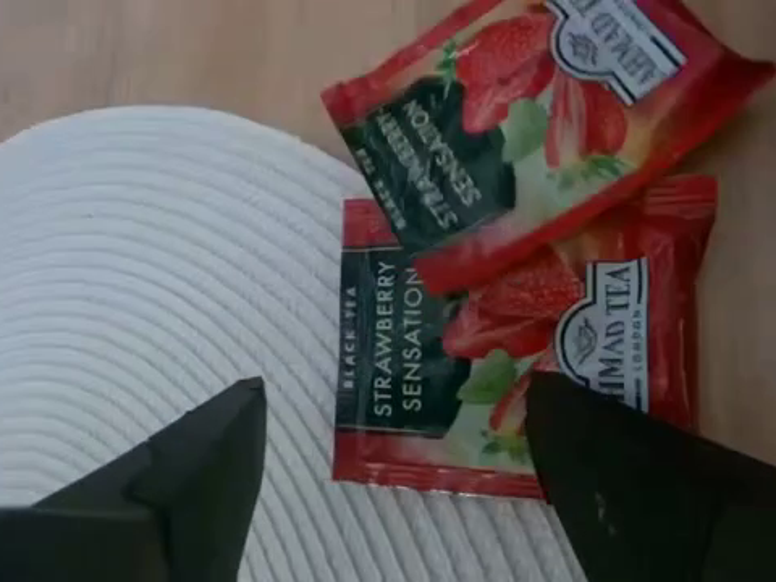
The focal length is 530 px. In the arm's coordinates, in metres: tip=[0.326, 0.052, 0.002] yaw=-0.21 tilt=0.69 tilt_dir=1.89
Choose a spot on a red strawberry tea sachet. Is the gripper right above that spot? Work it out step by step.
Red strawberry tea sachet: at (586, 314)
Where the gripper would land: (394, 388)
Gap right in the picture ≈ 0.038 m
Gap up in the picture ≈ 0.013 m
Picture right, in the arm's axes = (cos(yaw), sin(yaw)) = (cos(-0.21), sin(-0.21)) = (0.978, -0.208)
Picture up, in the arm's axes = (-sin(yaw), cos(yaw)) = (0.208, 0.978)
Move = gap right × picture right + gap up × picture up = 0.038 × (0.978, -0.208) + 0.013 × (0.208, 0.978) = (0.040, 0.005) m
Target = tip + move = (0.326, 0.052) + (0.040, 0.005) = (0.366, 0.057) m
Length of the move = √(0.040² + 0.005²) = 0.040 m
Lined up (within 0.02 m)? 0.040 ≥ 0.02, so no
